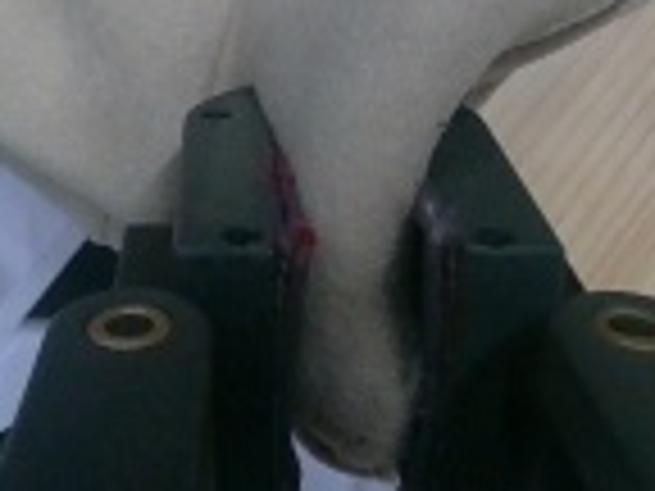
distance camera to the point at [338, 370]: 9.5 cm
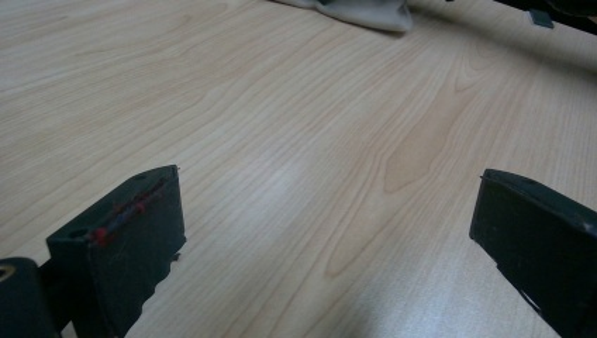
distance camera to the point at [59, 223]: 13.4 cm
